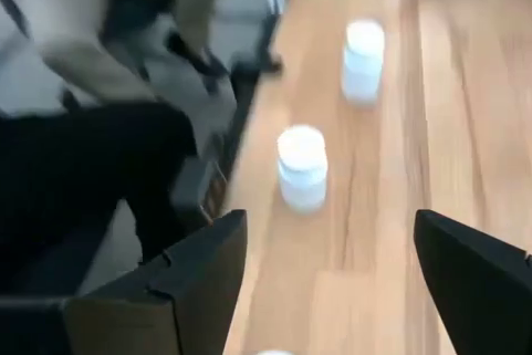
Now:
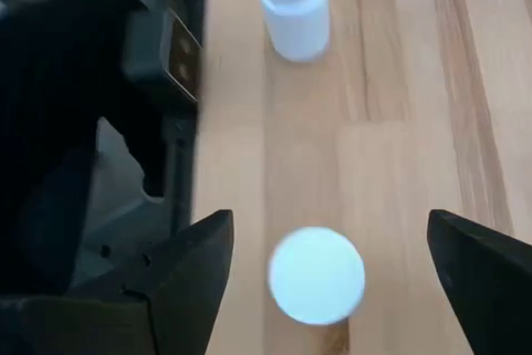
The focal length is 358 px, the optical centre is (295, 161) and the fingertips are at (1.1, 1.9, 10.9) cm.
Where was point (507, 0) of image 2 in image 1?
[460, 189]
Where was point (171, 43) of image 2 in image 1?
[209, 185]
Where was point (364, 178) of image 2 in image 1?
[330, 316]
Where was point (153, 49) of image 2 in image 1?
[194, 185]
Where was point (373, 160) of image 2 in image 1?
[340, 302]
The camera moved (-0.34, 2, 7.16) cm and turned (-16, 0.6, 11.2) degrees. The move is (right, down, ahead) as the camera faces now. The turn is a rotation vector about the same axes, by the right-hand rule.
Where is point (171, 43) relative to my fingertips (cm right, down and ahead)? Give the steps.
Same point in image 1: (209, 185)
Lens distortion: small
Corrected for the turn = (209, 185) rotated by (16, -0.6, -11.2) degrees = (200, 102)
Disparity in y = 102 − 43 = 59 px
Pixels from centre = 102 − 161 = -59 px
Depth = (focal length × move down − pixels from centre × move ahead) ÷ disparity = (358 × 2 − (-59) × 7.16) ÷ 59 = (716 − (-422.44)) ÷ 59 = 1138.44 ÷ 59 = 19.3 cm
Right of the camera = (x − centre x) × depth ÷ focal length = (171 − 295) × 19.3 ÷ 358 = -6.7 cm
Down from the camera = (y − centre y) × depth ÷ focal length = (43 − 161) × 19.3 ÷ 358 = -6.4 cm
From the fingertips = (right, down, depth) − fingertips = (-6.7, -6.4, 19.3) − (1.1, 1.9, 10.9) = (-7.8, -8.3, 8.4) cm
Is that point where the fingertips would close? no
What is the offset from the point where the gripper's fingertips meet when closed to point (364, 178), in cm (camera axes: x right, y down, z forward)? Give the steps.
Same point in image 1: (330, 316)
Lens distortion: small
Corrected for the turn = (330, 316) rotated by (16, -0.6, -11.2) degrees = (342, 200)
Disparity in x = 342 − 364 = -22 px
Pixels from centre = 342 − 295 = 47 px
Depth = (focal length × move right − pixels from centre × move ahead) ÷ disparity = (358 × (-0.34) − 47 × 7.16) ÷ (-22) = (-121.72 − 336.52) ÷ (-22) = -458.24 ÷ (-22) = 20.8 cm
Right of the camera = (x − centre x) × depth ÷ focal length = (364 − 295) × 20.8 ÷ 358 = 4.0 cm
Down from the camera = (y − centre y) × depth ÷ focal length = (178 − 161) × 20.8 ÷ 358 = 1.0 cm
From the fingertips = (right, down, depth) − fingertips = (4.0, 1.0, 20.8) − (1.1, 1.9, 10.9) = (2.9, -0.9, 9.9) cm
Is that point where the fingertips would close? no
